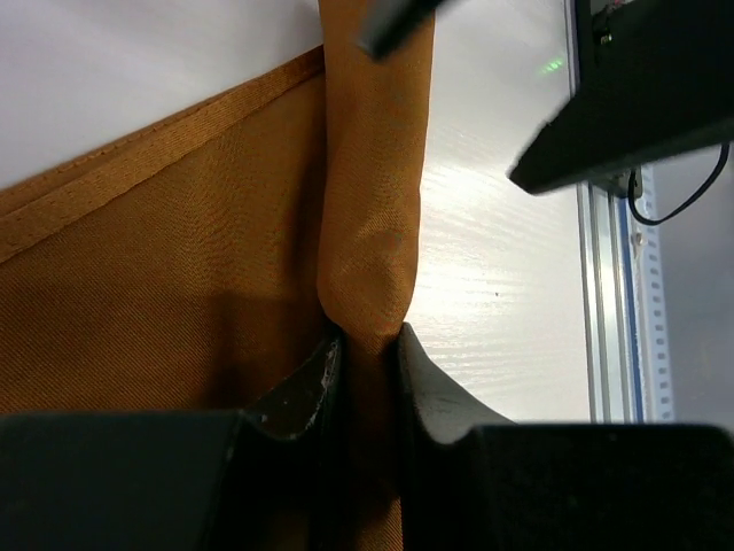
How far does the napkin near (369, 246) lie from the point of view of this shot?
0.13 m
Is the gap between the camera and the spot at pixel (295, 281) smaller than 0.2 m?
yes
how far away is the spot at pixel (435, 196) from the camera in this shot
0.20 m
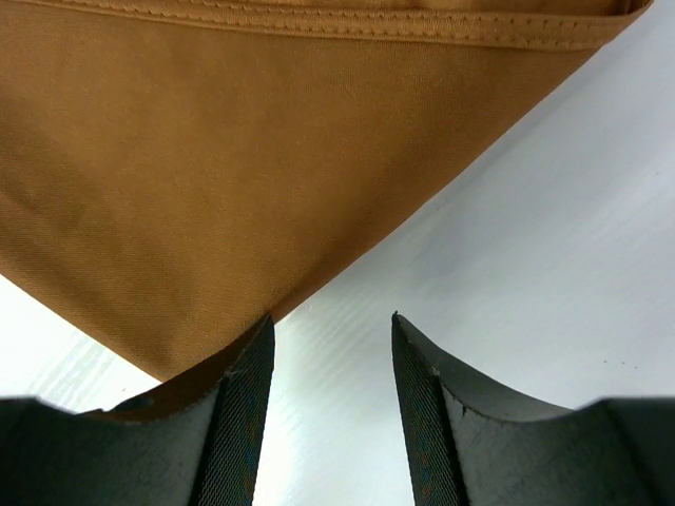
How far does the spot at pixel (373, 396) lie from the point of view of this shot?
0.19 m
Is the gap between the camera and the cloth near (211, 158) smaller than 0.2 m?
yes
how far away is the spot at pixel (142, 189) from the camera in this shot
0.14 m
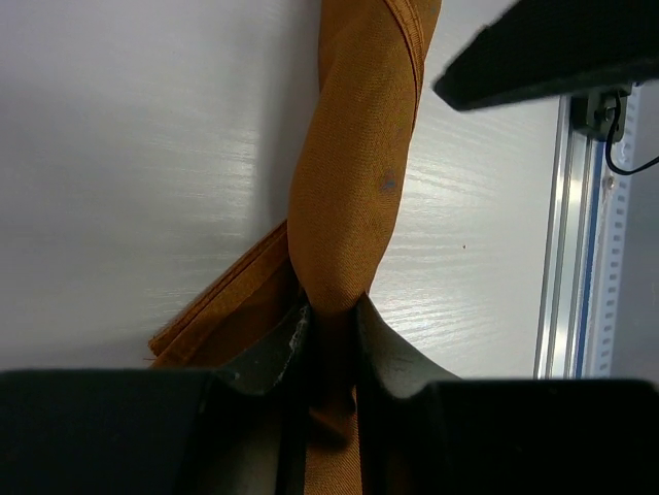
How far does the spot at pixel (115, 55) lie from the point of view of this shot?
0.11 m
Is the gap between the camera and the rail near (573, 237) smaller than 0.7 m?
yes
how far away is the napkin near (350, 186) from the camera in this shot
0.13 m
